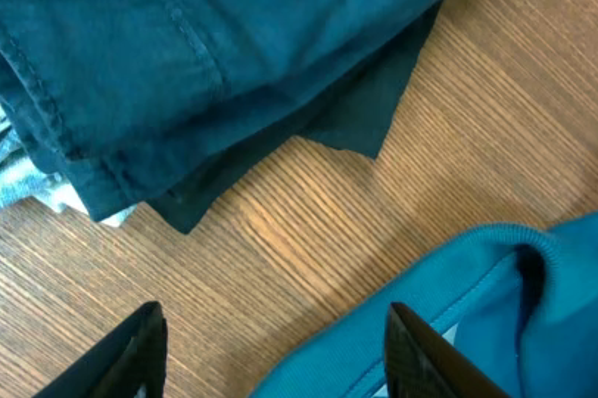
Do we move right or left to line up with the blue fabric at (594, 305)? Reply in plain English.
From the hand's current position, the blue fabric at (594, 305) is to the right.
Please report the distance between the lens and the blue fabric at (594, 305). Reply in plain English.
The distance from the camera to the blue fabric at (594, 305) is 200 millimetres.
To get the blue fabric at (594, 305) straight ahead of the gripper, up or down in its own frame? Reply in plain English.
In the end effector's frame, pointing straight at the blue fabric at (594, 305) requires the gripper to move down.
